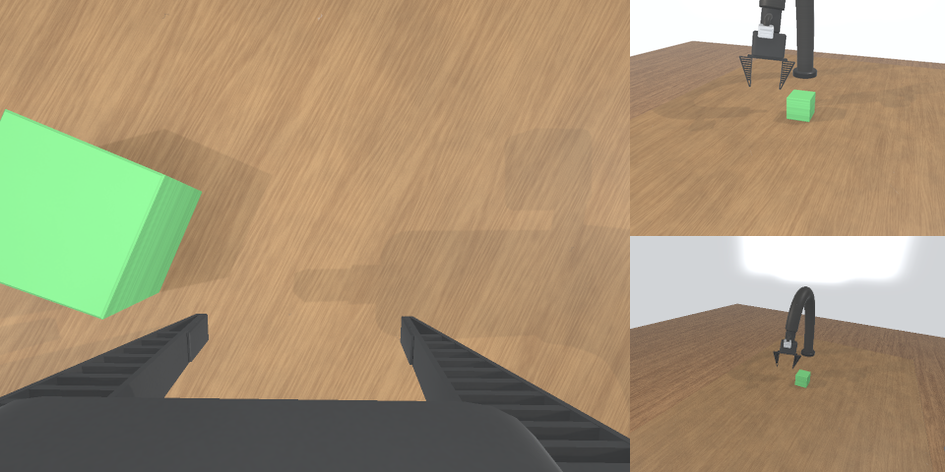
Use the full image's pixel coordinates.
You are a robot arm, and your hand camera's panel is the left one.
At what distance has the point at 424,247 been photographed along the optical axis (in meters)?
0.20

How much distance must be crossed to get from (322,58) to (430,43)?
2.50 inches

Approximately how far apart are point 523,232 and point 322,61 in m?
0.15

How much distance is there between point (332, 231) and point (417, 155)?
2.59 inches

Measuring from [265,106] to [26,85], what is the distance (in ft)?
0.39

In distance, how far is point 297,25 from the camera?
7.45 inches

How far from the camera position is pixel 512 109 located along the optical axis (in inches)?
7.85

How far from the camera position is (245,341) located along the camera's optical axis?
190 millimetres

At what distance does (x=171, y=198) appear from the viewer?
146 mm

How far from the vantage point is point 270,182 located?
190 millimetres

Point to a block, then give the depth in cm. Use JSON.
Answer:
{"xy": [68, 220], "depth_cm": 12.8}

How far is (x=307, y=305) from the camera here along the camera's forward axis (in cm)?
19.2

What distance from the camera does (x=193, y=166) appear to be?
0.612ft

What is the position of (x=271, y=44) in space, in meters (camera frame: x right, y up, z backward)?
(-0.023, 0.103, -0.188)

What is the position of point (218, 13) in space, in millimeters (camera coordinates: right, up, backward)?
(-50, 118, -186)
